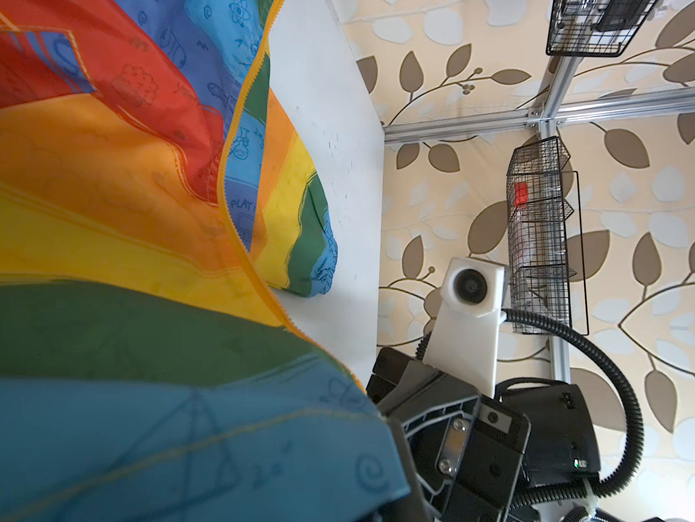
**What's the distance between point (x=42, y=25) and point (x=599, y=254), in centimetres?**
Around 86.2 centimetres, point to point.

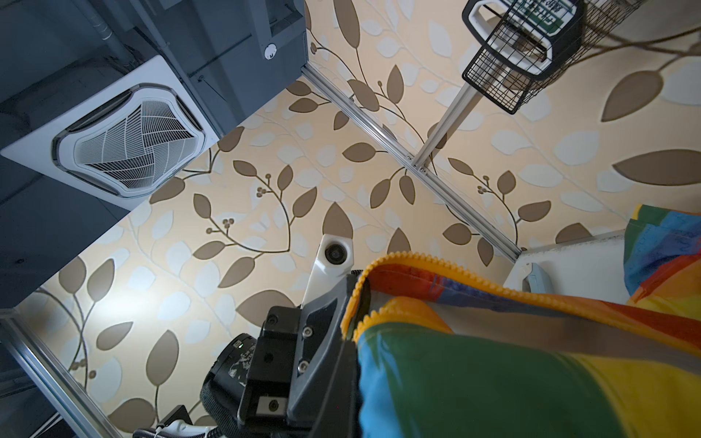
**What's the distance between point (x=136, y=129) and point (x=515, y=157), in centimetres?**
Around 225.2 centimetres, point to point.

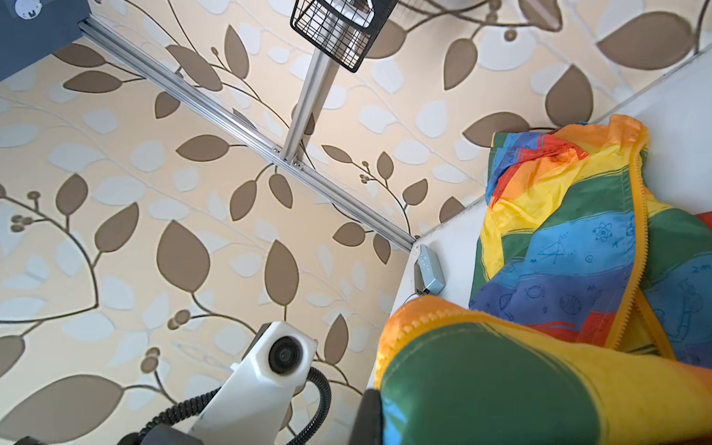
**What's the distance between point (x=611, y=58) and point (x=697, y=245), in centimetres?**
Around 30.7 centimetres, point to point.

